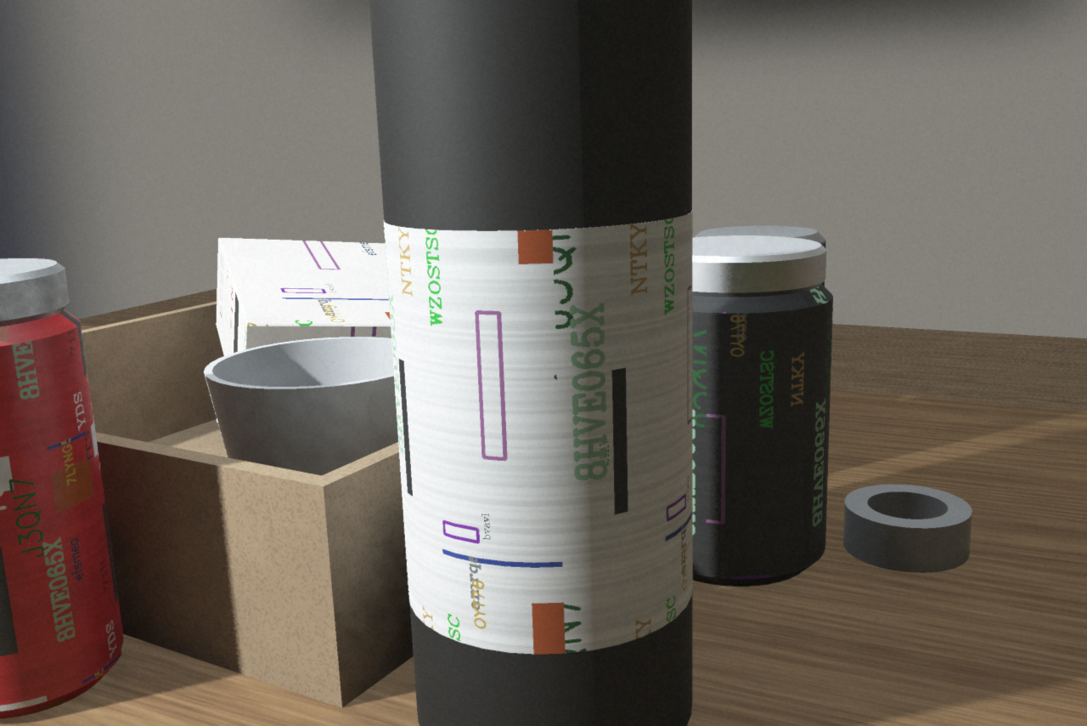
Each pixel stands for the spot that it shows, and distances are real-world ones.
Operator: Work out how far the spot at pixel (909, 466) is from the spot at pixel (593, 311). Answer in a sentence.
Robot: My estimate is 33.5 centimeters.
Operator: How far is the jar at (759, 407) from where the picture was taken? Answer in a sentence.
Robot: The depth is 38.9 centimeters.
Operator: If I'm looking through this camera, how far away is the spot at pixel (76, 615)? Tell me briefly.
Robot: Approximately 33.9 centimeters.
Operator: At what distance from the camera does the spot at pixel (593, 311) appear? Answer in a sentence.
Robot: That's 26.6 centimeters.
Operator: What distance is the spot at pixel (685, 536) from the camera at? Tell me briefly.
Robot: About 30.5 centimeters.
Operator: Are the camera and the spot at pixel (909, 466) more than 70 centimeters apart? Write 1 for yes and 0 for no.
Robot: 0
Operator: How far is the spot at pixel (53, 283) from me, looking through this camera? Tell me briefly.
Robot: About 32.7 centimeters.
